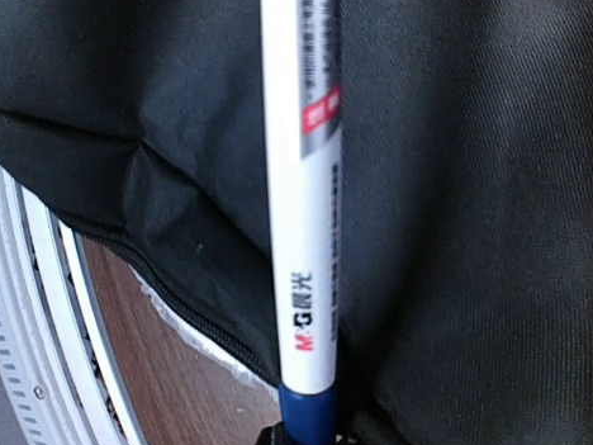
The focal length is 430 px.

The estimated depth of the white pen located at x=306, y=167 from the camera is 2.1 inches.
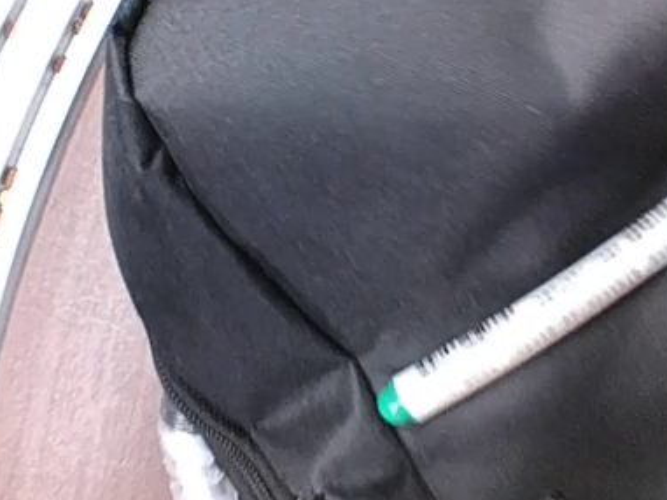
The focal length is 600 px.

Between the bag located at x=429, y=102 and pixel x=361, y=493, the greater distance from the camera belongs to pixel x=361, y=493.
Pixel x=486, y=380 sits 5.3 inches from the camera.
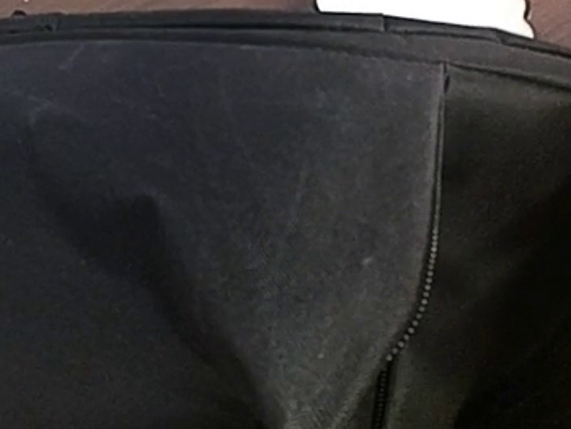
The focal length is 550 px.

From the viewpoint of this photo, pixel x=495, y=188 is 6.7 inches away.
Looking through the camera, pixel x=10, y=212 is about 7.2 inches away.
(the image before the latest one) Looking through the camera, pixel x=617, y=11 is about 3.8 inches away.
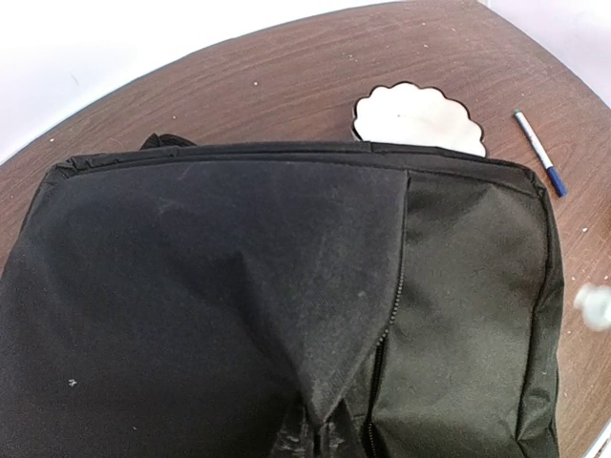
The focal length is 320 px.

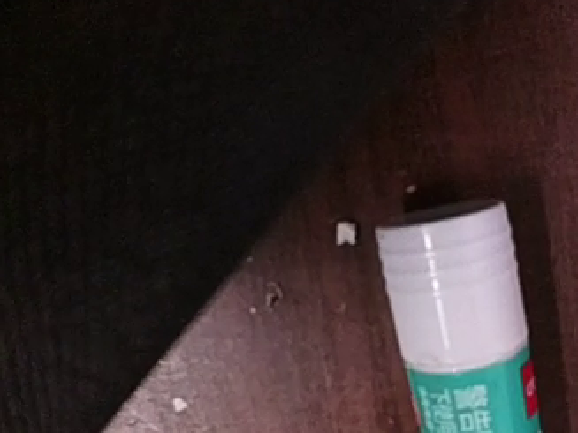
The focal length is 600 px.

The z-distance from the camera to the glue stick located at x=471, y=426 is 3.2 inches.
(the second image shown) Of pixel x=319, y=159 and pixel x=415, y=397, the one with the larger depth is pixel x=415, y=397.
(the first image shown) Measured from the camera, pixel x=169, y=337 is 8.5 inches away.
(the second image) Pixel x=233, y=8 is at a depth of 3.9 inches.
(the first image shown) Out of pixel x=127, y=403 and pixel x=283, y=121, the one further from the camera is pixel x=127, y=403.
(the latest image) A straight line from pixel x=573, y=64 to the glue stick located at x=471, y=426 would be 2.4 inches long.
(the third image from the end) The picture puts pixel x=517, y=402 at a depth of 5.8 inches.
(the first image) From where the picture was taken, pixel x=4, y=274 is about 9.8 inches away.
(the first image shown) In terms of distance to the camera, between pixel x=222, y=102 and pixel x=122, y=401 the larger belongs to pixel x=122, y=401.
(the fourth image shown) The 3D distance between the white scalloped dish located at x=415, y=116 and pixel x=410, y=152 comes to 6.9 inches.
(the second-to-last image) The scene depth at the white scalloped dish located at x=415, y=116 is 12.4 inches.
